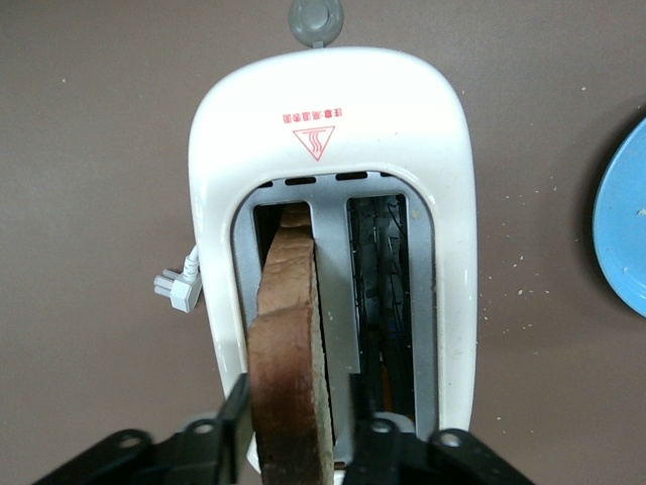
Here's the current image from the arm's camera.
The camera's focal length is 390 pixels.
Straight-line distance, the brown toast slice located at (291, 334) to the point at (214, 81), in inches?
10.0 inches
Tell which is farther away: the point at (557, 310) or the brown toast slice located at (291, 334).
The point at (557, 310)
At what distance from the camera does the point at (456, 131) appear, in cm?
15.7 centimeters
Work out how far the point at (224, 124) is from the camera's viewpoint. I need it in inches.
6.2 inches
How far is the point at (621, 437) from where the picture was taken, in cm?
36.2 centimeters
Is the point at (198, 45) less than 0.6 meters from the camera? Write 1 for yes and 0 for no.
1
